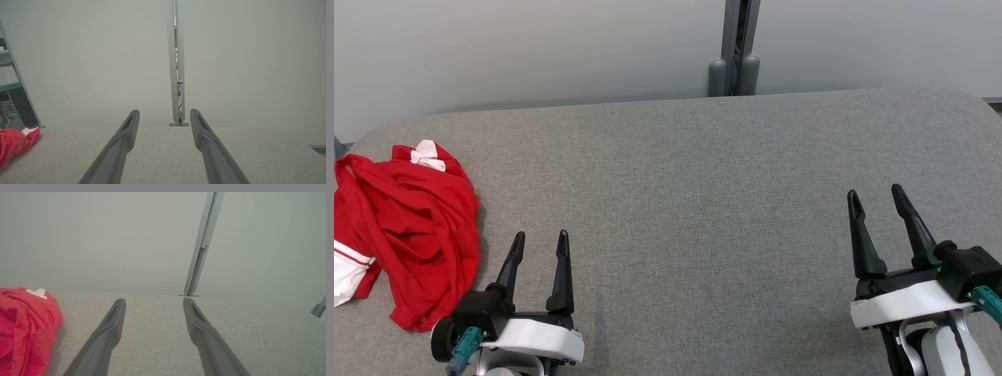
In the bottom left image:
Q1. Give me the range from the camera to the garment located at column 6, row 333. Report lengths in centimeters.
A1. The garment located at column 6, row 333 sits about 16.5 cm away.

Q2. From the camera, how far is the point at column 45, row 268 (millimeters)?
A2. The point at column 45, row 268 sits about 566 mm away.

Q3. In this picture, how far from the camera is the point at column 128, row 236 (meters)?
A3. About 0.582 m from the camera.

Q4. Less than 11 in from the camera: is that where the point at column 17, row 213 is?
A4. No.

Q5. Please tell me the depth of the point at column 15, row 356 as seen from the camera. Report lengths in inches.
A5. The depth is 5.9 in.

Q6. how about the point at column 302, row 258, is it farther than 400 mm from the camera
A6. Yes.

